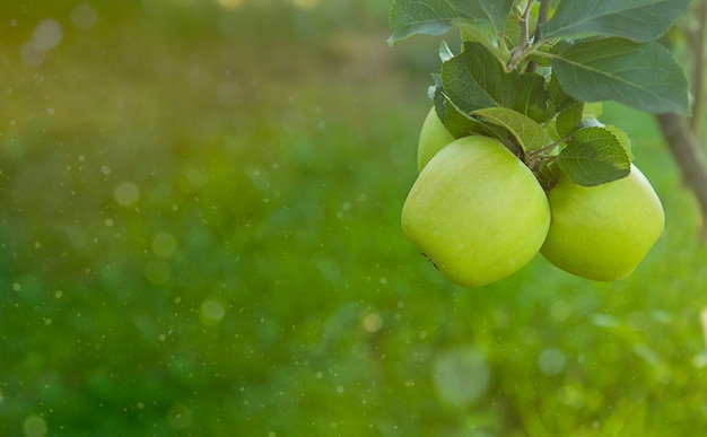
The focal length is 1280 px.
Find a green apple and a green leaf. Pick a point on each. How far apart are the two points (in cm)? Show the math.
Green apple: pixel (477, 211), depth ≈ 63.6 cm
Green leaf: pixel (623, 75), depth ≈ 57.5 cm
Offset in the image plane ≈ 8.6 cm
Depth offset = 63.6 - 57.5 = 6.1 cm
Distance = sqrt(offset in the image plane^2 + depth offset^2) = sqrt(8.6^2 + 6.1^2) = 10.5 cm
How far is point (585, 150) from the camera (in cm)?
62.9
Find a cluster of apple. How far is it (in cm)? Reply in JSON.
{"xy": [521, 215], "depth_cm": 63.5}
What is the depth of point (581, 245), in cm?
67.4
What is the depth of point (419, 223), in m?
0.656
